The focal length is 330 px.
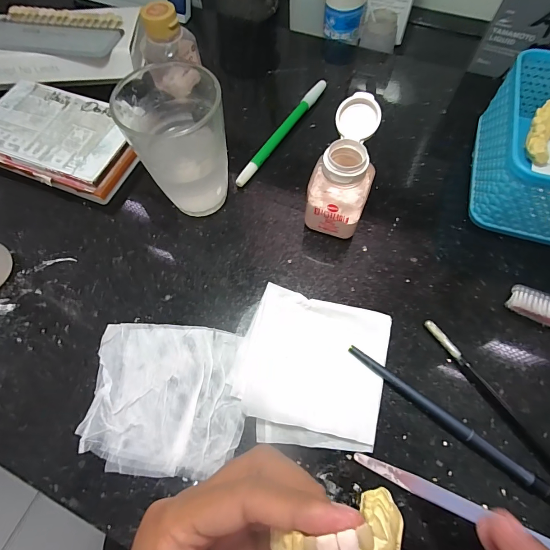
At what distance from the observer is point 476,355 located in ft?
0.727

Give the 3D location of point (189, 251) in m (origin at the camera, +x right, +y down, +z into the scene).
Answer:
(-0.068, -0.019, 0.264)

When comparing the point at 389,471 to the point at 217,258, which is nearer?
the point at 389,471

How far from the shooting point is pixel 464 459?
0.198 meters

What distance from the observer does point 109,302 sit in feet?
0.815

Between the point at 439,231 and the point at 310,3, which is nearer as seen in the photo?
the point at 439,231

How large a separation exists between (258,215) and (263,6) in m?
0.317

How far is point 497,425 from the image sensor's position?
0.205 m

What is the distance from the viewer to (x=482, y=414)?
208mm

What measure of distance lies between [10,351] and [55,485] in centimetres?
9.7

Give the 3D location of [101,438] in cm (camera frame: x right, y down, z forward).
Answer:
(-10.9, 10.3, 20.8)

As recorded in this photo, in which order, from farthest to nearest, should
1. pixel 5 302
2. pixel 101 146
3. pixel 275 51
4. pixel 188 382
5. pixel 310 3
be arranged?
pixel 275 51 → pixel 310 3 → pixel 101 146 → pixel 5 302 → pixel 188 382

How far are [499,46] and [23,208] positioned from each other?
1.500ft

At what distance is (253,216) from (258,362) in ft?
0.398

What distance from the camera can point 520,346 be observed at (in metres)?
0.222

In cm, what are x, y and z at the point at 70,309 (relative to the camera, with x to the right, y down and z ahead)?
(-15.1, 2.5, 24.6)

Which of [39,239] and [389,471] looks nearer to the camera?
[389,471]

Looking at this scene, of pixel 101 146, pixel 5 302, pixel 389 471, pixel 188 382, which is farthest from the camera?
pixel 101 146

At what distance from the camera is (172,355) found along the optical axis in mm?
228

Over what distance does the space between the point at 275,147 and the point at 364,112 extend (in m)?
0.100

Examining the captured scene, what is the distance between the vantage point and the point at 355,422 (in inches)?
7.96

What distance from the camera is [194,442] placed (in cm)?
20.6

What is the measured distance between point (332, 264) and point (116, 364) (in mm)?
169
